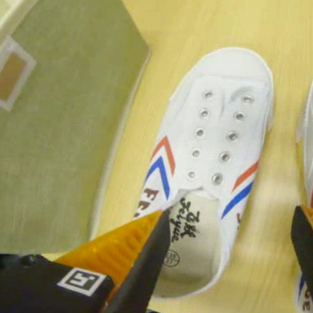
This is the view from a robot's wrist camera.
Any idea how far the storage box at (29, 100) is from point (289, 296)? (Unit: mm) Roughly 257 mm
Any idea how far point (274, 281) is from point (101, 130)? (Unit: mm) Roughly 217 mm
Any idea how far point (58, 149) is from point (72, 193)? (Unit: mm) Roughly 50 mm
Any idea how far point (85, 153) is from point (271, 145)? (Unit: mm) Roughly 165 mm
Identify whichever of point (58, 149) and the storage box at (29, 100) lies farther from the camera. Point (58, 149)
How far does point (72, 193) lie from the point of view of this shot? (Unit: mm) Roughly 225 mm
How much further from the lens than point (274, 281) is point (85, 153)? (Unit: mm) Roughly 61 mm
Would you say point (101, 130) lies more than 600 mm from where the camera is? Reply YES or NO. NO
